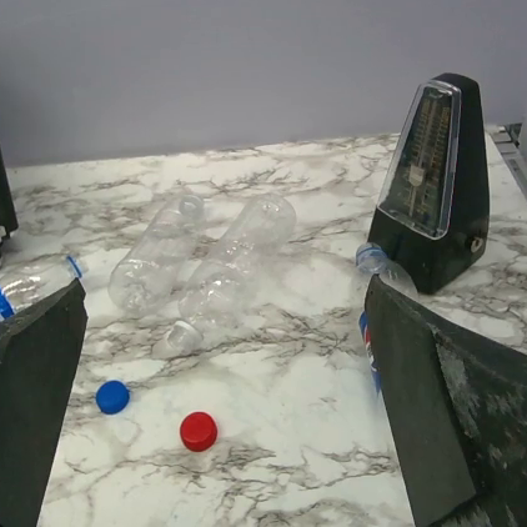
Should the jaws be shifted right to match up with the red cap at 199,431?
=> no
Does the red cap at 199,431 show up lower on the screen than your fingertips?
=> Yes.
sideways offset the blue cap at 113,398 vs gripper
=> Should be 4.6 inches to the left.
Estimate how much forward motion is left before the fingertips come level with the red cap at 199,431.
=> Close to 2.3 inches.
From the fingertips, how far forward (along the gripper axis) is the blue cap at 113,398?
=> Still 3.7 inches.
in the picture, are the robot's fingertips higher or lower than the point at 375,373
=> In the picture, the robot's fingertips appear higher than the point at 375,373.
